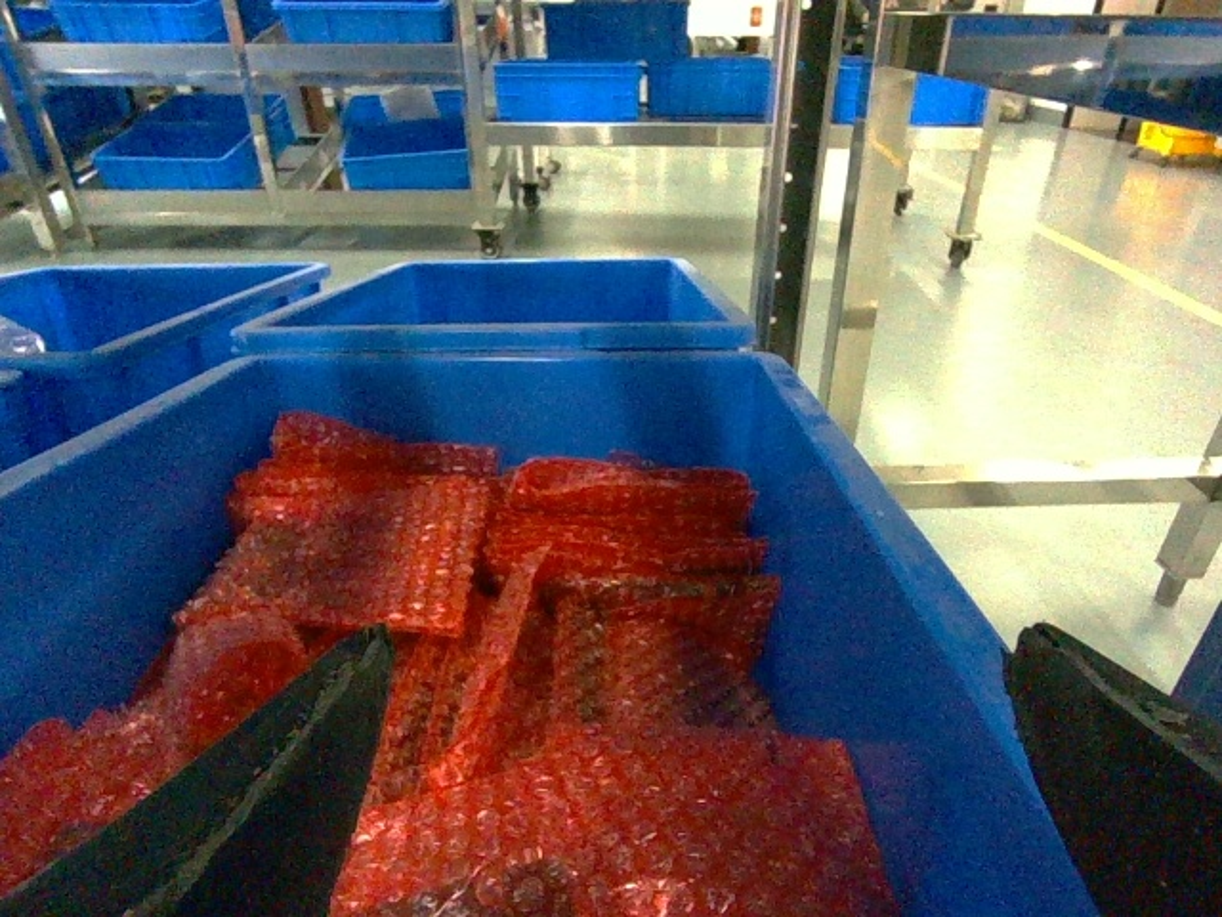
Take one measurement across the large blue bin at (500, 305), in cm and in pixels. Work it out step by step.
True size ≈ 34.6 cm
Opposite edges: (288, 307), (731, 303)
Size in pixels = √((731 - 288)² + (307 - 303)²) = 443 px
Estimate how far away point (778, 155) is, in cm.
70.6
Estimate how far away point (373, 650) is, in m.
0.09
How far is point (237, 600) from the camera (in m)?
0.35
